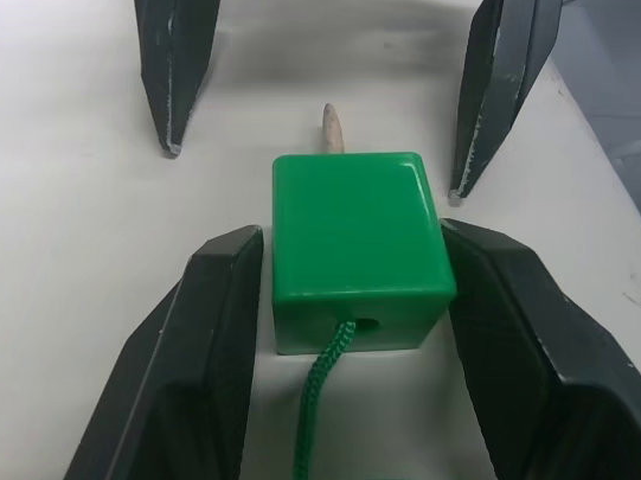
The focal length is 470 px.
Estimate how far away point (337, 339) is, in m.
0.083
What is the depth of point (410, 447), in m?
0.084
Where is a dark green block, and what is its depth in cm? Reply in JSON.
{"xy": [358, 243], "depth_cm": 8.0}
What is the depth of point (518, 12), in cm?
10.4
